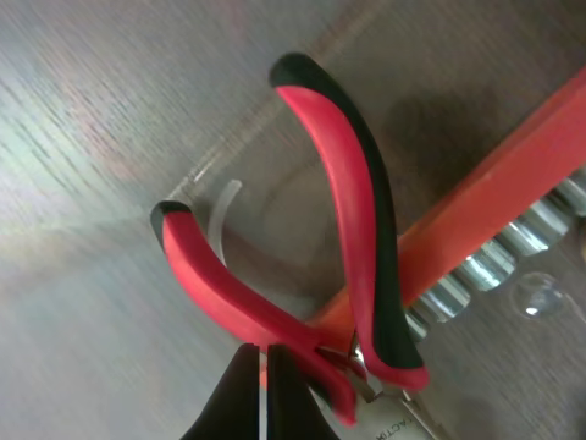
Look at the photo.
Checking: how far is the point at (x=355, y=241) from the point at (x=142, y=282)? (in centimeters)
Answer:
around 9.3 centimeters
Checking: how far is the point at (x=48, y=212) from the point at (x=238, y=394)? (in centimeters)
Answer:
around 13.2 centimeters
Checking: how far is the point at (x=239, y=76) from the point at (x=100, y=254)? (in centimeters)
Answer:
around 8.8 centimeters
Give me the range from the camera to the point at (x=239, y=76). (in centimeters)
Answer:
around 12.2 centimeters
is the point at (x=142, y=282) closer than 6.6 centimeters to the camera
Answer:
no
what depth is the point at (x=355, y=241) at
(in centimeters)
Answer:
around 9.0 centimeters
